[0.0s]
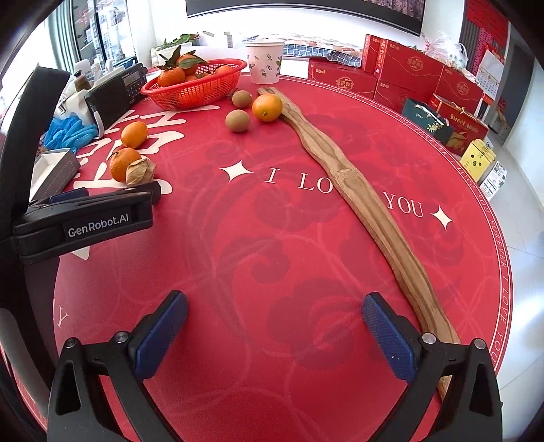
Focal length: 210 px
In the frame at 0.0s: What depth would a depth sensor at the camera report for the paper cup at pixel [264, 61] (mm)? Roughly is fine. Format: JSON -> {"value_mm": 263}
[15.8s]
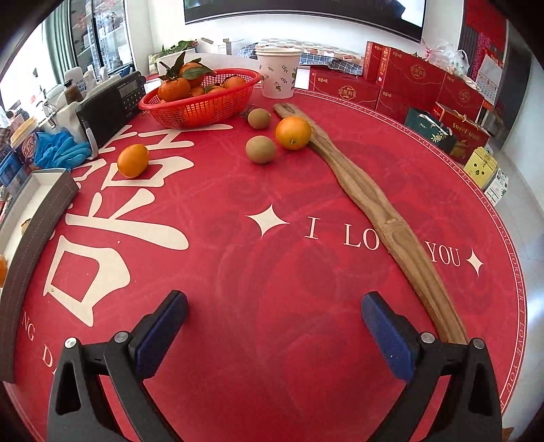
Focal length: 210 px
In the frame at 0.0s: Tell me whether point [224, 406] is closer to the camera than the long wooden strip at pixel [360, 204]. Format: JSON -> {"value": true}
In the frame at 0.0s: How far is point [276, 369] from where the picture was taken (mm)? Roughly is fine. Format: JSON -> {"value_mm": 93}
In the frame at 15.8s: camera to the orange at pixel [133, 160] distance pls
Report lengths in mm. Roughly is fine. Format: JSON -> {"value_mm": 161}
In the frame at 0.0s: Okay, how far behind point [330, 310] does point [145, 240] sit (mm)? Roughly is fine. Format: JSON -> {"value_mm": 24}
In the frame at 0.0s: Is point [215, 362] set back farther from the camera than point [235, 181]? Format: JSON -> {"value": false}
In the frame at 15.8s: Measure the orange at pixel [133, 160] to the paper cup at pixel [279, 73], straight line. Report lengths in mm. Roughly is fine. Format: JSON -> {"value_mm": 238}
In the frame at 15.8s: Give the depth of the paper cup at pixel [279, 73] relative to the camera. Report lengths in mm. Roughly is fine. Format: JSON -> {"value_mm": 248}
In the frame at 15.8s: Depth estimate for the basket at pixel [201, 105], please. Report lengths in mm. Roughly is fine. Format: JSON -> {"value_mm": 192}
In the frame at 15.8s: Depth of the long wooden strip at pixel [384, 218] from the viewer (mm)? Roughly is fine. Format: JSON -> {"value_mm": 139}
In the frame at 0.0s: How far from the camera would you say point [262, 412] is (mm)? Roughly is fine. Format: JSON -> {"value_mm": 79}
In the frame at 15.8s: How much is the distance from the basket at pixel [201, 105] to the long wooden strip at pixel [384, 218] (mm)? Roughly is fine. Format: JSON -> {"value_mm": 214}
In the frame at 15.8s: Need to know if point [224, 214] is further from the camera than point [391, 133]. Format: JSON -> {"value": false}
